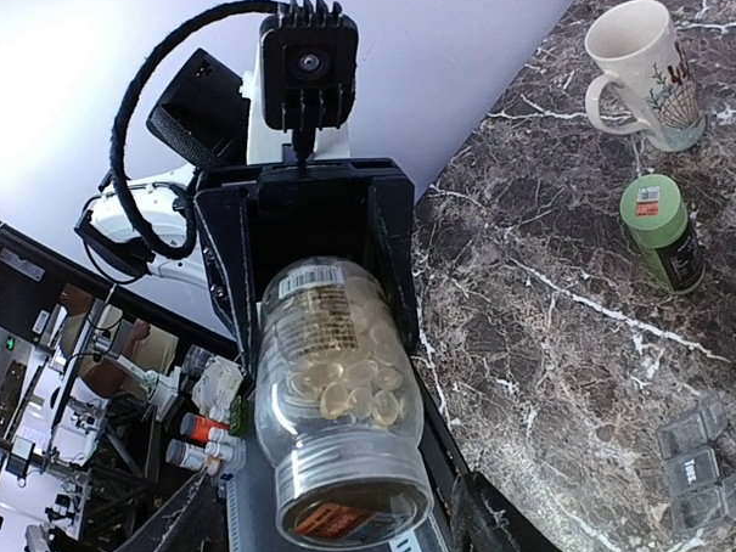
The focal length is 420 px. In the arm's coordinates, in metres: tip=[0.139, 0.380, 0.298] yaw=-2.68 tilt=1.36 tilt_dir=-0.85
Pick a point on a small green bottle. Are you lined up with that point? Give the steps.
Small green bottle: at (662, 229)
Going straight down, the gripper lands at: (336, 495)
Gap right in the image ≈ 0.121 m
Gap up in the image ≈ 0.153 m
Image right, in the arm's axes = (cos(yaw), sin(yaw)) = (cos(-2.68), sin(-2.68)) = (-0.895, -0.445)
Image up, in the arm's axes = (-sin(yaw), cos(yaw)) = (0.445, -0.895)
Move = gap right × image right + gap up × image up = 0.121 × (-0.895, -0.445) + 0.153 × (0.445, -0.895) = (-0.040, -0.191) m
Goal = tip + move = (0.139, 0.380) + (-0.040, -0.191) = (0.099, 0.189) m
Distance to move = √((-0.040)² + (-0.191)²) = 0.195 m
Lined up (within 0.02 m)? 0.195 ≥ 0.02, so no
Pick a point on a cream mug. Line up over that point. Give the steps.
Cream mug: at (639, 71)
Going straight down, the gripper lands at: (336, 495)
Gap right in the image ≈ 0.204 m
Gap up in the image ≈ 0.282 m
Image right, in the arm's axes = (cos(yaw), sin(yaw)) = (cos(-2.68), sin(-2.68)) = (-0.895, -0.445)
Image up, in the arm's axes = (-sin(yaw), cos(yaw)) = (0.445, -0.895)
Move = gap right × image right + gap up × image up = 0.204 × (-0.895, -0.445) + 0.282 × (0.445, -0.895) = (-0.057, -0.343) m
Goal = tip + move = (0.139, 0.380) + (-0.057, -0.343) = (0.082, 0.037) m
Distance to move = √((-0.057)² + (-0.343)²) = 0.348 m
Lined up before moving (within 0.02 m)? 0.348 ≥ 0.02, so no
